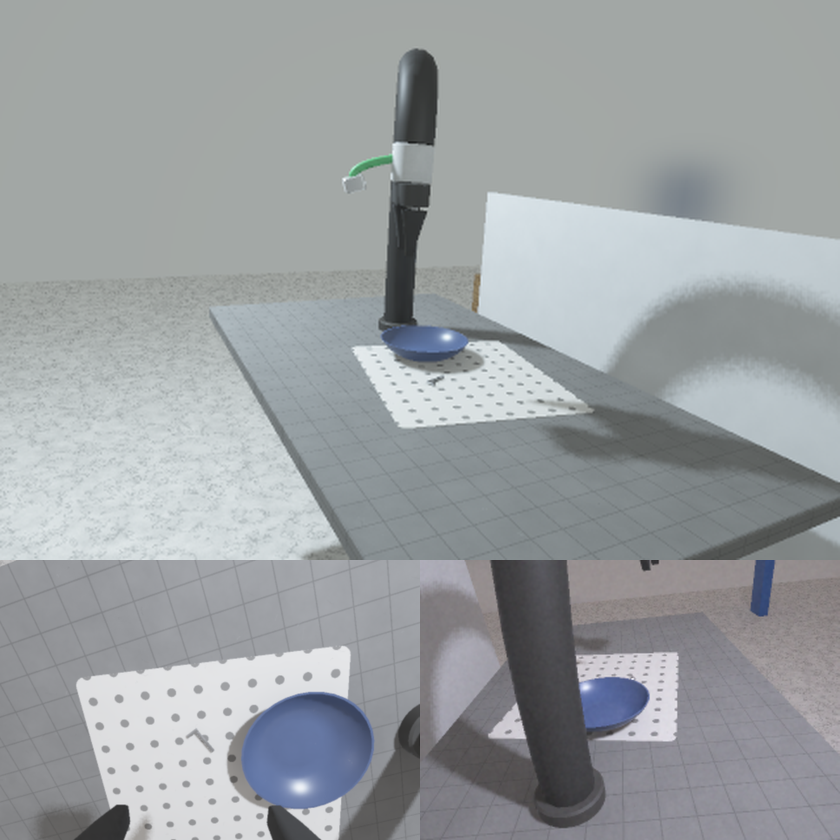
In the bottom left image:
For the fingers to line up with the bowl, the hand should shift 161 millimetres to the right.
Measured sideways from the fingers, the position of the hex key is 4 millimetres to the right.
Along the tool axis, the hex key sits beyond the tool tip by 224 millimetres.
